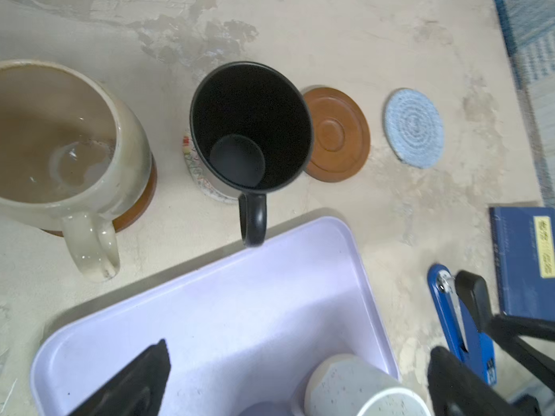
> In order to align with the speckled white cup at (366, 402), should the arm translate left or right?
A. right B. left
A
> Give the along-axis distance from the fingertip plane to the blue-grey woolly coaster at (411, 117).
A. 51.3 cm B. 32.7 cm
B
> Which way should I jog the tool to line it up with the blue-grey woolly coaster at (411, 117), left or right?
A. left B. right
B
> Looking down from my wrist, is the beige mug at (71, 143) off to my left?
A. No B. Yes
B
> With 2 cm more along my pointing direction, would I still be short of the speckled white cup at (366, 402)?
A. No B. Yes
B
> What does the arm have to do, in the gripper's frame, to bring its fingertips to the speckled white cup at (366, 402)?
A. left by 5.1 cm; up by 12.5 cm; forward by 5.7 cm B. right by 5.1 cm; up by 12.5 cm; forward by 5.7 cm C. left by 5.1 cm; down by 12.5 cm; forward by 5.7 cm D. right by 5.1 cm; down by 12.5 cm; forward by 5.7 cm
D
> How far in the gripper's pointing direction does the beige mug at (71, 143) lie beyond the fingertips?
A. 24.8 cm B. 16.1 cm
B
